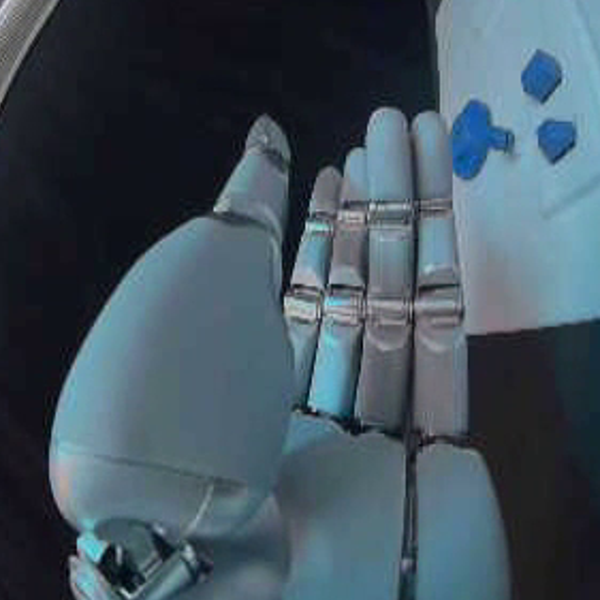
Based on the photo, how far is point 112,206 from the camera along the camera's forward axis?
25.70 inches

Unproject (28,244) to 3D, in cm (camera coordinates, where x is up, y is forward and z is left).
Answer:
(11.4, 66.8, 88.6)

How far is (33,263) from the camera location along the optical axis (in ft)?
2.164

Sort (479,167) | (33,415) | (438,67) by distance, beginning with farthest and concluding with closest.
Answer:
(33,415)
(438,67)
(479,167)

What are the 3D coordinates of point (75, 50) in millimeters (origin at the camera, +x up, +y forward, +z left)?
(804, 748, 903)

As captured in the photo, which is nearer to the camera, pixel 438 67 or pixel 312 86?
pixel 438 67

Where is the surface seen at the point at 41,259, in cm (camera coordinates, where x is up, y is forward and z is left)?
(7.2, 65.8, 79.5)

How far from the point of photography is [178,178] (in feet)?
2.107

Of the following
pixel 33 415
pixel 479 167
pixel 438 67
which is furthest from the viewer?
pixel 33 415

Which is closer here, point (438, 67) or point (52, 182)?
point (438, 67)

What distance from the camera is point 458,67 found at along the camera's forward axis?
0.277m

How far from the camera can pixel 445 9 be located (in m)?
0.305

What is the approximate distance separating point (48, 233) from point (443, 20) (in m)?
1.080

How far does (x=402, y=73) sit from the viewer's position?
61.9 cm

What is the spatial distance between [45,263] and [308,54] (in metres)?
0.924

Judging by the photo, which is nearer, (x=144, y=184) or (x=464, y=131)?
(x=464, y=131)

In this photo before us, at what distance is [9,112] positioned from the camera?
2.499 feet

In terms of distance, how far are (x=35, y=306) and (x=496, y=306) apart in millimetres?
1049

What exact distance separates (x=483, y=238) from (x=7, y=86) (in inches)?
75.86

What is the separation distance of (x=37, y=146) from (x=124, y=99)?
1.448 ft

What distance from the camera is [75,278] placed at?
0.643m

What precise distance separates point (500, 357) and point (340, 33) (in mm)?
764

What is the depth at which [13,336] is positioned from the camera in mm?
640
